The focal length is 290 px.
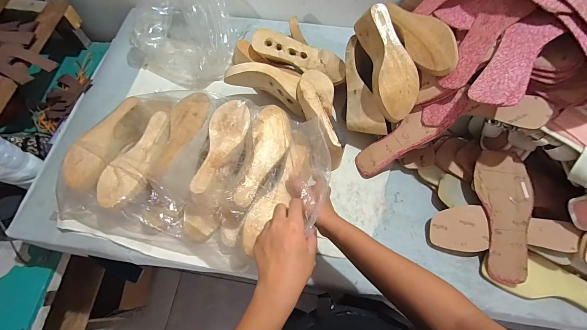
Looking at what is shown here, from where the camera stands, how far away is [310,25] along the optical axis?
817mm

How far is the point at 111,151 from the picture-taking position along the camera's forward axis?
1.782 ft

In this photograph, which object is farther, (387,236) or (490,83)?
(387,236)

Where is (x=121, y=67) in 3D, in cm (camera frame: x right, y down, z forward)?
(-45.7, -26.0, 75.8)

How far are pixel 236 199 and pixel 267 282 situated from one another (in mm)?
181

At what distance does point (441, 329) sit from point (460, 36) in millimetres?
506

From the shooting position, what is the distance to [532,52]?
17.41 inches

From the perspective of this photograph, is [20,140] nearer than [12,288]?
No

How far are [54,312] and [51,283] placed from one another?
0.452m

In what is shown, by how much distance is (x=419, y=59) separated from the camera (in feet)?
1.743

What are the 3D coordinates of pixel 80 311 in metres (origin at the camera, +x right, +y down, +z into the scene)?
(-0.771, 0.533, 1.035)

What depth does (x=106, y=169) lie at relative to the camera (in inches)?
20.34

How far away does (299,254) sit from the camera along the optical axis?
341 millimetres

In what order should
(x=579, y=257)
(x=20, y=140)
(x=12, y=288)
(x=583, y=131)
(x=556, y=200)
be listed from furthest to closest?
(x=20, y=140) > (x=12, y=288) > (x=556, y=200) > (x=579, y=257) > (x=583, y=131)

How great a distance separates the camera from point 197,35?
0.676 m

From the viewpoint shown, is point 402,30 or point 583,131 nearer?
point 583,131

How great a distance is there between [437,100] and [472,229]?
0.257 metres

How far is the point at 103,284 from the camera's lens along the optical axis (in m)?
1.069

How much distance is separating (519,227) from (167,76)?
841 mm

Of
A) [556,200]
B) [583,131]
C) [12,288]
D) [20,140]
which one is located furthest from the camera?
[20,140]

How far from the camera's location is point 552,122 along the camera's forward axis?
0.461 m

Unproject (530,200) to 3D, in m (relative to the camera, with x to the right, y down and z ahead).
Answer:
(0.421, 0.064, 0.507)

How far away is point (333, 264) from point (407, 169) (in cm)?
26.1
